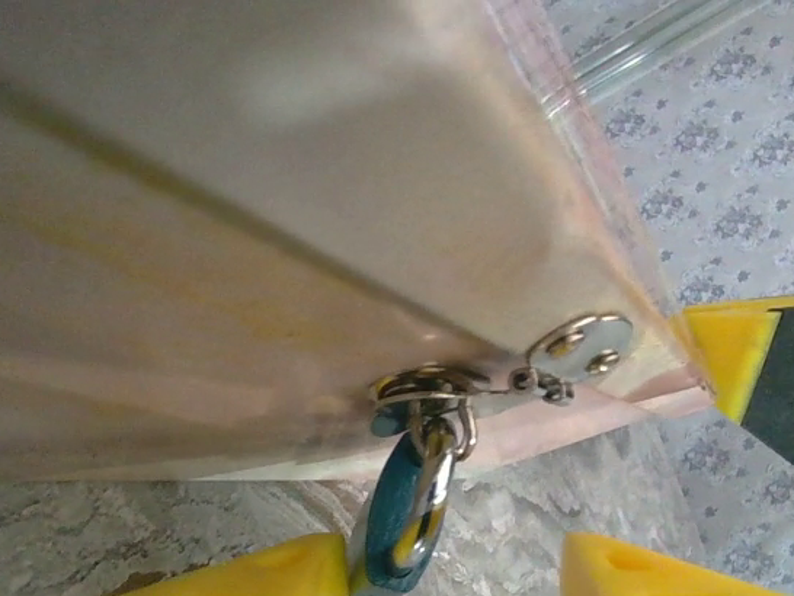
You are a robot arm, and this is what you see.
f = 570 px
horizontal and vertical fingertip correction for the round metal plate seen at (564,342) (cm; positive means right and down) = [2, -4]
